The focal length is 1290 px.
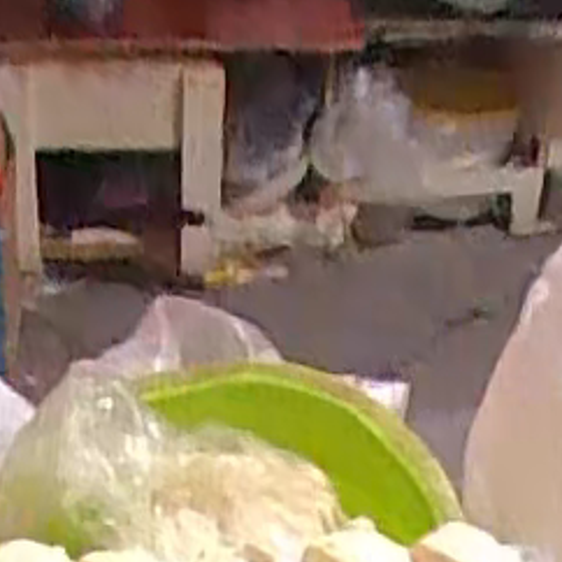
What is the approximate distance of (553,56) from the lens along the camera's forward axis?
7.638 feet

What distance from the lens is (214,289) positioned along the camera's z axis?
231.7 centimetres

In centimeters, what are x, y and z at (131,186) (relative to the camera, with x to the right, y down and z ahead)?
(-24.3, -15.1, 211.9)

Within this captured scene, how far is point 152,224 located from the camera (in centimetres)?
218.4

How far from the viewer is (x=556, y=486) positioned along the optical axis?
103.3 centimetres

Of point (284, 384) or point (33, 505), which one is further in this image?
point (284, 384)

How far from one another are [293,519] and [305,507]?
0.059 ft

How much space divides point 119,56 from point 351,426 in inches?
41.39

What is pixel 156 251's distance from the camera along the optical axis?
87.84 inches

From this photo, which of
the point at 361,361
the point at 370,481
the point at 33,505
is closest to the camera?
the point at 33,505

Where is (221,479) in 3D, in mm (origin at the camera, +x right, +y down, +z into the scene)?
(-46, 156, 1002)

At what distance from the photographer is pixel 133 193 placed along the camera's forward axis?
212.7cm

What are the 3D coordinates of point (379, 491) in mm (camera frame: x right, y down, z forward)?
(83, 177, 1077)

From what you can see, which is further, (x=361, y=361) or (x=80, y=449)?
(x=361, y=361)

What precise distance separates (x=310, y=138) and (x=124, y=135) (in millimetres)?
354

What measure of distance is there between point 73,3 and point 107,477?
50.79 inches

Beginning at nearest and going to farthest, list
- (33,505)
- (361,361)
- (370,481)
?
(33,505) < (370,481) < (361,361)

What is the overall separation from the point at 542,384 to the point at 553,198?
58.36 inches

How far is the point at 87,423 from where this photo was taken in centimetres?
93.6

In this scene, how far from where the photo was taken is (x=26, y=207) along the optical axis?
210.2 centimetres

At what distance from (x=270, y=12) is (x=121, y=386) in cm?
114.4

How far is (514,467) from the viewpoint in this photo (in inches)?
41.79
